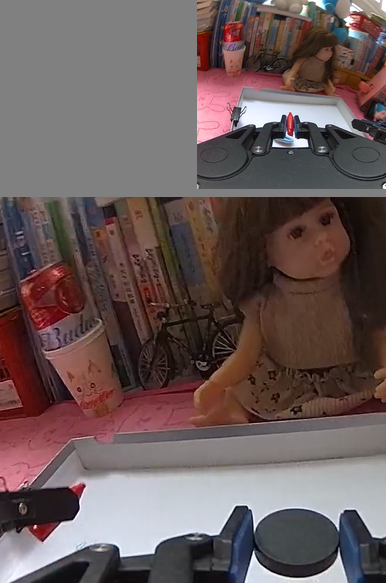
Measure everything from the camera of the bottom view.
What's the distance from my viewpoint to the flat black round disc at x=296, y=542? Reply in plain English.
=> About 13.6 cm.
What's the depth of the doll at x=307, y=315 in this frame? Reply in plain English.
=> Maybe 35.3 cm.
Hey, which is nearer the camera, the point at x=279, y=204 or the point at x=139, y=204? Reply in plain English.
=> The point at x=279, y=204 is in front.
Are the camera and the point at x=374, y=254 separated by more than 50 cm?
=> nope
